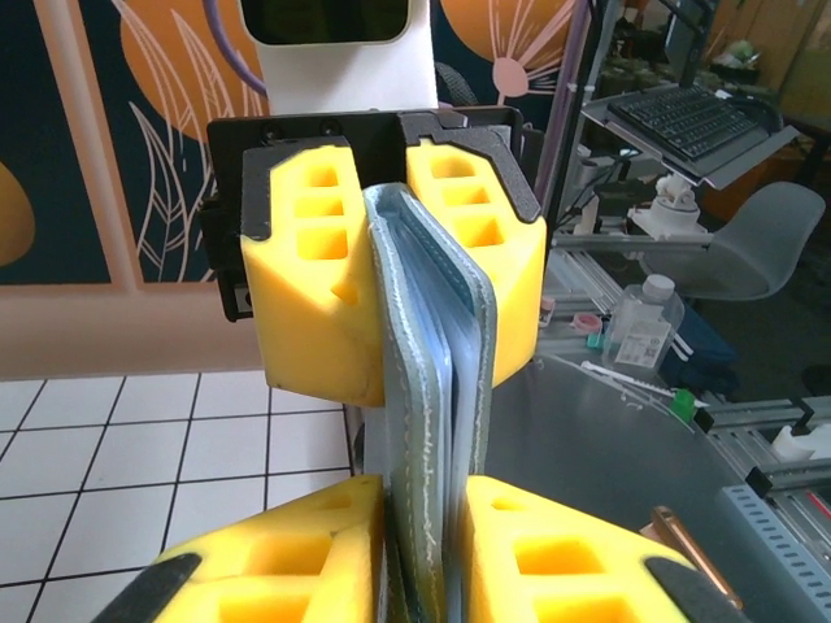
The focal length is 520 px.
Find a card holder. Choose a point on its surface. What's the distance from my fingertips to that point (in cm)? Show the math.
Where the fingertips would meet: at (420, 501), depth: about 9.4 cm
Card holder: at (427, 364), depth: about 6.8 cm
Ahead = object depth - fingertip depth = 6.8 - 9.4 = -2.6 cm
Right of the fingertips: about 0.1 cm
Down from the fingertips: about -2.8 cm
Straight-line distance = sqrt(ahead^2 + right^2 + down^2) = sqrt((-2.6)^2 + 0.1^2 + (-2.8)^2) = 3.8 cm
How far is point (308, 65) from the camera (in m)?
0.14
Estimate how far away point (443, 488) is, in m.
0.07
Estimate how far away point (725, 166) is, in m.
0.62
